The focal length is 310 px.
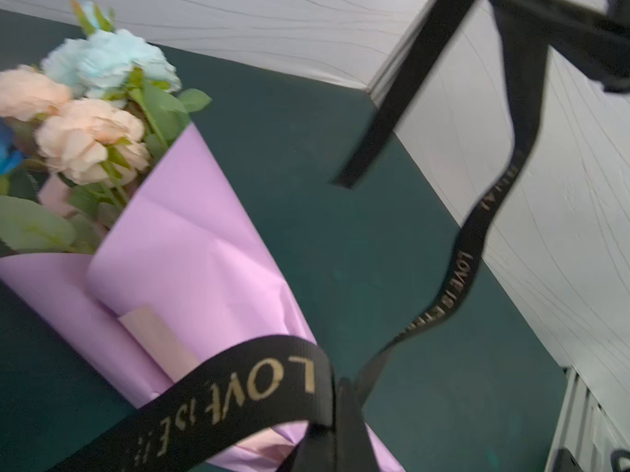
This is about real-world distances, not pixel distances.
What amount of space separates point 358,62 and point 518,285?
57.1 centimetres

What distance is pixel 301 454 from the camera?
0.07 metres

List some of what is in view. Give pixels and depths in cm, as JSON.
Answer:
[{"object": "black ribbon", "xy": [265, 385], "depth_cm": 8.4}]

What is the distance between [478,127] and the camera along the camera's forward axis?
624 millimetres

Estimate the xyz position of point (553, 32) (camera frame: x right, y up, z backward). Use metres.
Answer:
(0.111, 0.089, -0.134)

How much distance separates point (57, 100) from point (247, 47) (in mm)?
333

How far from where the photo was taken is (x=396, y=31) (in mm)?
652

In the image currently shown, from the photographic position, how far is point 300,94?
571mm

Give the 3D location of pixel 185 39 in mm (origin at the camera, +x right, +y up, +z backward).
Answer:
(-186, 268, -454)

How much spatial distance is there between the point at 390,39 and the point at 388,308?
1.850 ft

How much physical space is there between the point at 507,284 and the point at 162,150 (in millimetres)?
675

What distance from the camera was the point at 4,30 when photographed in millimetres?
331

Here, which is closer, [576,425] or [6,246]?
[6,246]

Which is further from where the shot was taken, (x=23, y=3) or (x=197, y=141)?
(x=23, y=3)

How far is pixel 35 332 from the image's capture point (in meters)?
0.22

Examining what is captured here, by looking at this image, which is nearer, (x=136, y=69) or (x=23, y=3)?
(x=136, y=69)

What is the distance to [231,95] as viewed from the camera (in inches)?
18.36

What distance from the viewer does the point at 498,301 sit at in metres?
0.57
